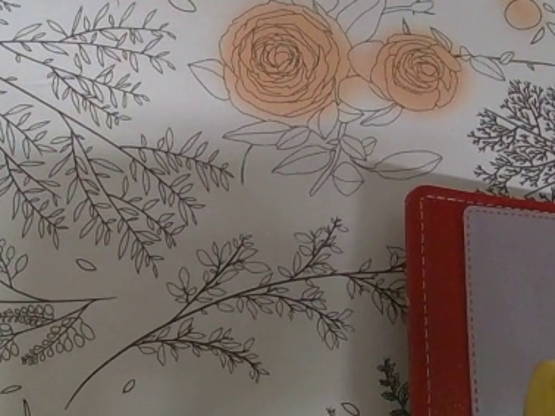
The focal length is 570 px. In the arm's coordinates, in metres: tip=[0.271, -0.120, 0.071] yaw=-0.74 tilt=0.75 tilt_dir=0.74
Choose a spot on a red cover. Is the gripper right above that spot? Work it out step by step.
Red cover: at (439, 368)
Going straight down, the gripper lands at: (222, 378)
Offset right in the image ≈ 0.053 m
Offset up in the image ≈ 0.001 m
Image right, in the arm's axes = (cos(yaw), sin(yaw)) = (cos(-0.74), sin(-0.74)) = (0.738, -0.674)
Image up, in the arm's axes = (-sin(yaw), cos(yaw)) = (0.674, 0.738)
Move = offset right × image right + offset up × image up = 0.053 × (0.738, -0.674) + 0.001 × (0.674, 0.738) = (0.040, -0.035) m
Goal = tip + move = (0.271, -0.120) + (0.040, -0.035) = (0.311, -0.155) m
Length of the move = √(0.040² + (-0.035)²) = 0.053 m
Lined up (within 0.02 m)? 0.053 ≥ 0.02, so no
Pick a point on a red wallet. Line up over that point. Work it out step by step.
Red wallet: at (521, 284)
Going straight down, the gripper lands at: (222, 378)
Offset right in the image ≈ 0.079 m
Offset up in the image ≈ 0.022 m
Image right, in the arm's axes = (cos(yaw), sin(yaw)) = (cos(-0.74), sin(-0.74)) = (0.738, -0.674)
Image up, in the arm's axes = (-sin(yaw), cos(yaw)) = (0.674, 0.738)
Move = offset right × image right + offset up × image up = 0.079 × (0.738, -0.674) + 0.022 × (0.674, 0.738) = (0.073, -0.037) m
Goal = tip + move = (0.271, -0.120) + (0.073, -0.037) = (0.344, -0.157) m
Length of the move = √(0.073² + (-0.037)²) = 0.082 m
Lined up before the move (within 0.02 m)? 0.082 ≥ 0.02, so no
